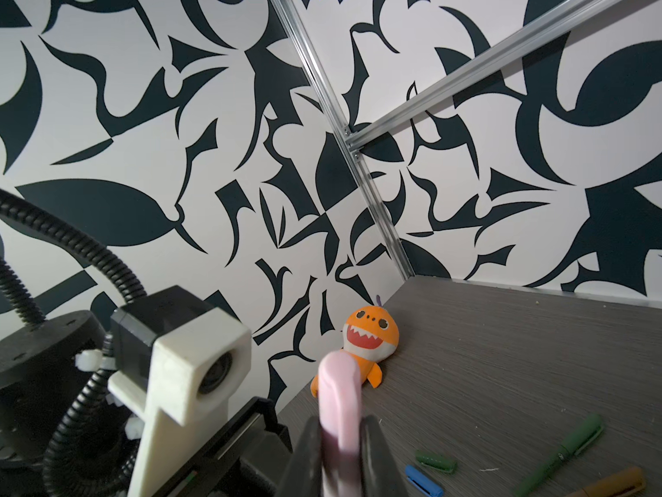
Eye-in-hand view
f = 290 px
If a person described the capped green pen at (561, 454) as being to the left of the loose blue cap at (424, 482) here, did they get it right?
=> no
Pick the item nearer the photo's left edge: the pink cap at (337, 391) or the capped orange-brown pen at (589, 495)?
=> the pink cap
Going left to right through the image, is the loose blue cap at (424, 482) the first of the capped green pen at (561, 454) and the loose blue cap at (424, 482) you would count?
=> yes
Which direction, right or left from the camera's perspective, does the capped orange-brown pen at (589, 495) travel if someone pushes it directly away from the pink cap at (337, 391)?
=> right
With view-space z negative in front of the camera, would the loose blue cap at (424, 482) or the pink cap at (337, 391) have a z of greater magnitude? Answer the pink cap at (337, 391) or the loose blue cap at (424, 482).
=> the loose blue cap
